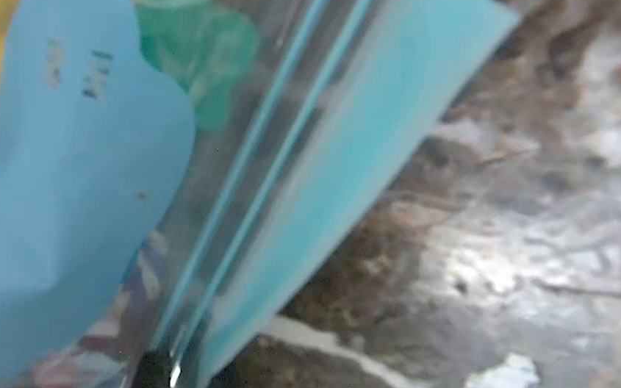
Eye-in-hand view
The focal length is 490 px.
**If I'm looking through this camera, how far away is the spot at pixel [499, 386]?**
101 millimeters.

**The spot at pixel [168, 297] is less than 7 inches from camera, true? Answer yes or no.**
Yes.

